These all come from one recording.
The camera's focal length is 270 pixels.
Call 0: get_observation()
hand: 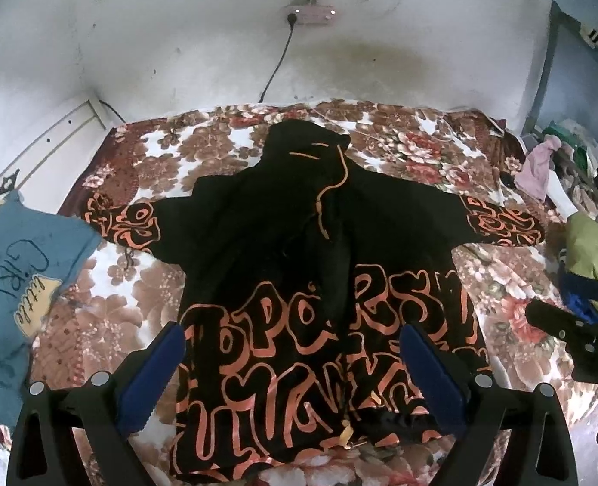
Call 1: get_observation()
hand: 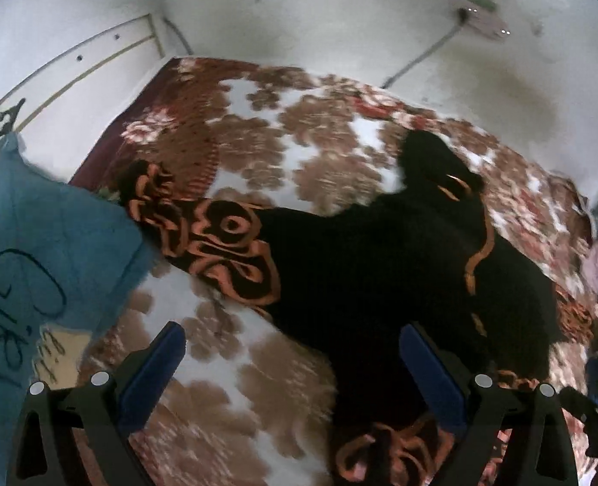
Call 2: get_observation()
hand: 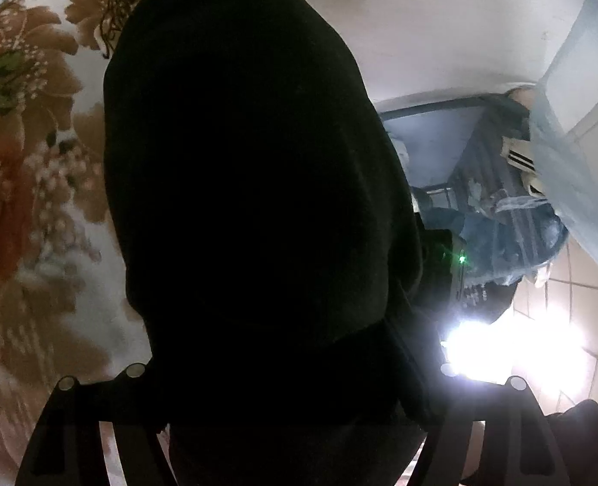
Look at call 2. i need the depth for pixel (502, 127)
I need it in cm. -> It's 99.2 centimetres away.
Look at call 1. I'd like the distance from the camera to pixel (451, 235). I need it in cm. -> Roughly 50.4 centimetres from the viewpoint.
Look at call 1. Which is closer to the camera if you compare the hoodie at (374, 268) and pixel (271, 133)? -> The hoodie at (374, 268), by the look of it.
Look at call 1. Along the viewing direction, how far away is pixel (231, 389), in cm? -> I'd estimate 30.4 centimetres.
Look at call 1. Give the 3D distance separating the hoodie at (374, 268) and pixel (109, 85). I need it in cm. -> Straight line: 77.7 centimetres.
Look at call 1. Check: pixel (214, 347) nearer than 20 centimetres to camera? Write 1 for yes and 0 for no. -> 0
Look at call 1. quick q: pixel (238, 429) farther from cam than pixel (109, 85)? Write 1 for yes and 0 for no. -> 0
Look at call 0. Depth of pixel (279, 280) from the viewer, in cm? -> 46.3 centimetres or so.
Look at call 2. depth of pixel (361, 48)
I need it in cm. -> It's about 73.8 centimetres away.
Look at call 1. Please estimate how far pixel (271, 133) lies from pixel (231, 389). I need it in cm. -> I get 53.8 centimetres.
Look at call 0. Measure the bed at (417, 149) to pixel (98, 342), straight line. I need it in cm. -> It comes to 110.7 centimetres.
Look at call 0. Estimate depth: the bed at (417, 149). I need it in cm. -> It's roughly 87.8 centimetres from the lens.
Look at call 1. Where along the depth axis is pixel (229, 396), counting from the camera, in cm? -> 29.9 centimetres or so.
